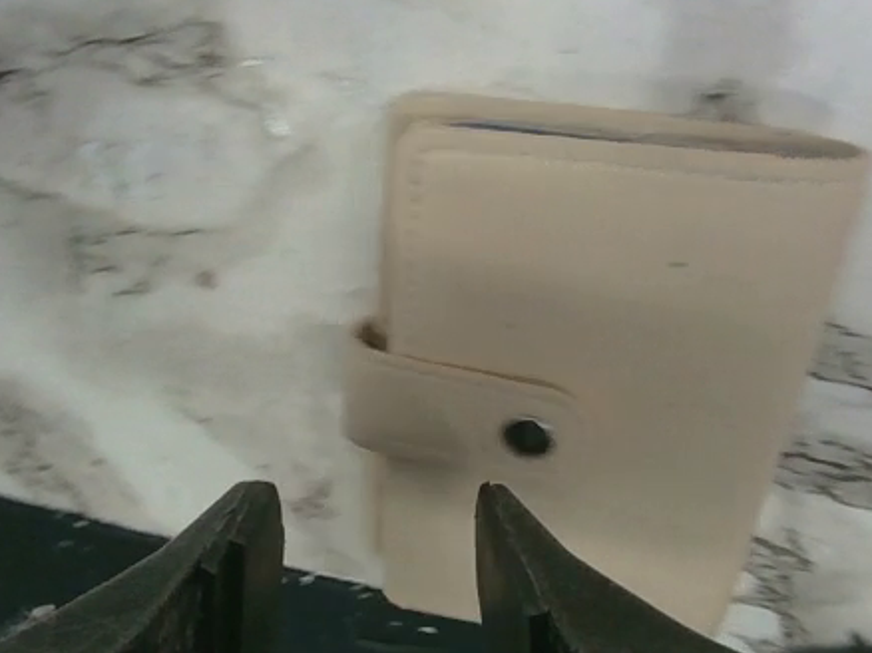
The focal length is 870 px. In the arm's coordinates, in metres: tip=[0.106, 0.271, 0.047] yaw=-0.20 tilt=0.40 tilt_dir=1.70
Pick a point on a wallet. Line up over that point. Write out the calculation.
Wallet: at (580, 347)
Going straight down, the gripper lands at: (393, 446)
Gap right in the image ≈ 0.033 m
Gap up in the image ≈ 0.023 m
Image right, in the arm's axes = (cos(yaw), sin(yaw)) = (cos(-0.20), sin(-0.20)) = (0.980, -0.199)
Image up, in the arm's axes = (-sin(yaw), cos(yaw)) = (0.199, 0.980)
Move = gap right · image right + gap up · image up = 0.033 · (0.980, -0.199) + 0.023 · (0.199, 0.980) = (0.037, 0.016) m
Goal = tip + move = (0.106, 0.271) + (0.037, 0.016) = (0.143, 0.287) m
Distance to move = √(0.037² + 0.016²) = 0.040 m
Lined up before the move (within 0.02 m)? 0.040 ≥ 0.02, so no
